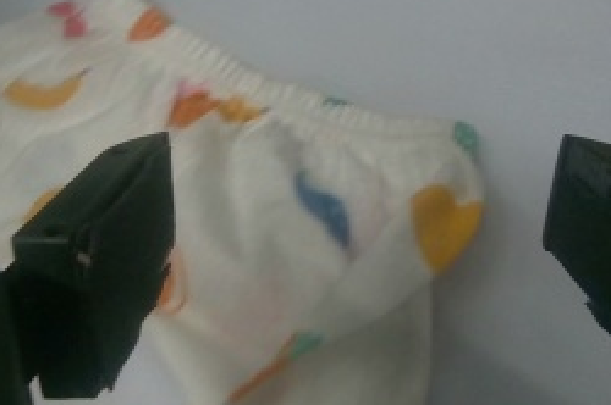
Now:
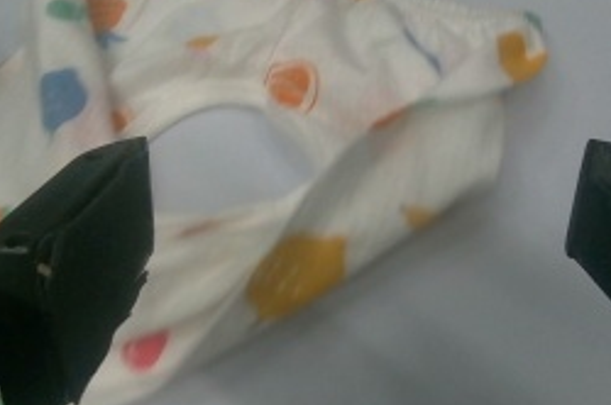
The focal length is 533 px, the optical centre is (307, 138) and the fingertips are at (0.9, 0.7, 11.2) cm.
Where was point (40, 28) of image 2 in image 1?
out of view
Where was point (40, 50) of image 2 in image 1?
out of view
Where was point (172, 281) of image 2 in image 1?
out of view
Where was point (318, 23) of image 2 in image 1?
[189, 177]
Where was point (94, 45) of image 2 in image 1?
out of view
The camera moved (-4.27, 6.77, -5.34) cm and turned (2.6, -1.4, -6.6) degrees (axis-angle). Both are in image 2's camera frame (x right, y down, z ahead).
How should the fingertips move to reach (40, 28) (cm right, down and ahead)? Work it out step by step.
Match in image 1: out of view, so can't triangulate
Depth ≈ 24.0 cm
Right of the camera = (x - centre x) · depth / focal length = (40 - 307) · 24.0 / 533 = -12.0 cm
Down from the camera = (y - centre y) · depth / focal length = (28 - 138) · 24.0 / 533 = -5.0 cm
Offset = (right, down, depth) - fingertips = (-12.0, -5.0, 24.0) - (0.9, 0.7, 11.2) = (-12.9, -5.7, 12.8) cm
Between the fingers? no
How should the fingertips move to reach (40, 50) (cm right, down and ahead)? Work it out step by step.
Match in image 1: out of view, so can't triangulate
Depth ≈ 23.6 cm
Right of the camera = (x - centre x) · depth / focal length = (40 - 307) · 23.6 / 533 = -11.8 cm
Down from the camera = (y - centre y) · depth / focal length = (50 - 138) · 23.6 / 533 = -3.9 cm
Offset = (right, down, depth) - fingertips = (-11.8, -3.9, 23.6) - (0.9, 0.7, 11.2) = (-12.7, -4.6, 12.4) cm
Between the fingers? no
